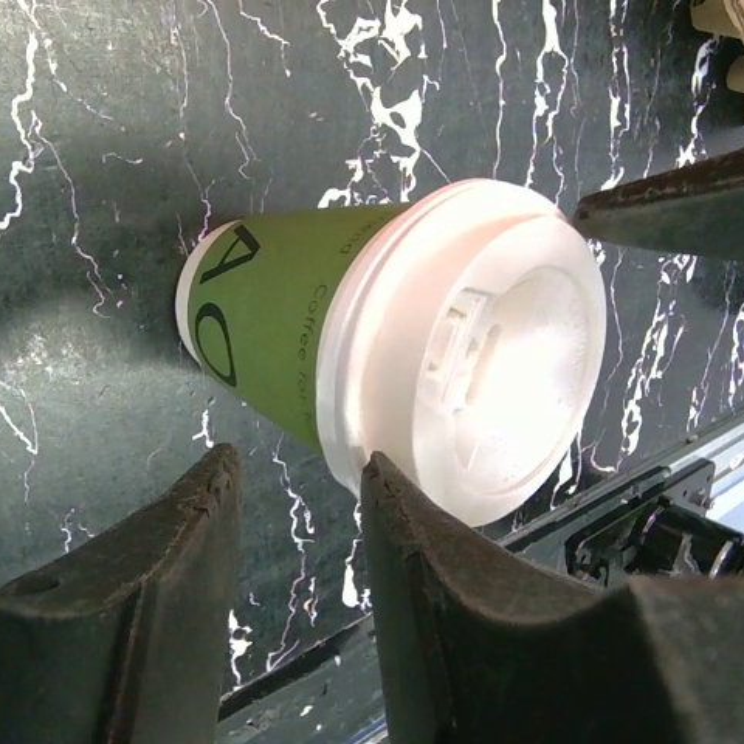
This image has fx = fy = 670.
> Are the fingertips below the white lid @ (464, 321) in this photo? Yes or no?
yes
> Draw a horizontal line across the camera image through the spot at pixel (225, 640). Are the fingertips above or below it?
above
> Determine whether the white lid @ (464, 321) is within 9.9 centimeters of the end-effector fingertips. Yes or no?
yes
